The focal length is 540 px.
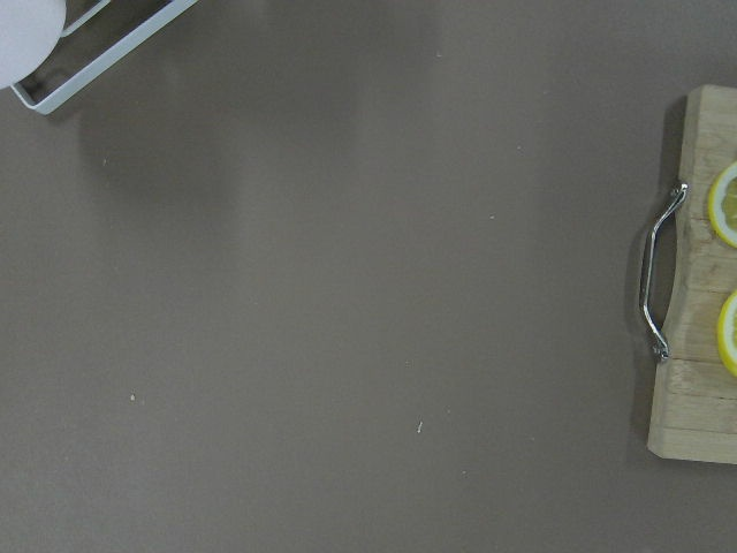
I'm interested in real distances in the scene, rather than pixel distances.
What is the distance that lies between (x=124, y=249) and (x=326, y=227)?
13.1cm

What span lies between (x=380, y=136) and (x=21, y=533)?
13.86 inches

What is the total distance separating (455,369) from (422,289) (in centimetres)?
5.7

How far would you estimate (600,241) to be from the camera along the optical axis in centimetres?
35.5

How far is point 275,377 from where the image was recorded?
0.352 meters

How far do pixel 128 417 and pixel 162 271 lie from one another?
3.88 inches

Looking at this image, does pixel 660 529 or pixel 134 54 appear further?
pixel 660 529

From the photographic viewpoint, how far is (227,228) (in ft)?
1.139

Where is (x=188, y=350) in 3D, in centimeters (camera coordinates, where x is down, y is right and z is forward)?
(4.6, -11.8, 34.9)

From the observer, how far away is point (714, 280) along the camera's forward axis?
0.341 meters

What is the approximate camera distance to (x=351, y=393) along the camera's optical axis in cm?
35.4

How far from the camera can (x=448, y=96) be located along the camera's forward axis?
34.8 centimetres

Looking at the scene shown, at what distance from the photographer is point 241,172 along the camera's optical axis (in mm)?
346

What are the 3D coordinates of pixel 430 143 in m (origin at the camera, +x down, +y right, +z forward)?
(-0.089, 0.040, 0.349)

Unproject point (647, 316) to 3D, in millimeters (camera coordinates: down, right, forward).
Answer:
(24, 183, 352)

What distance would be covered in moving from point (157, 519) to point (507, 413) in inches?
9.53

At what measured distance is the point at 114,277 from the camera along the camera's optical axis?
34.6 cm

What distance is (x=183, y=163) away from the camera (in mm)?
345

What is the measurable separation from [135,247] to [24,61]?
0.421 feet
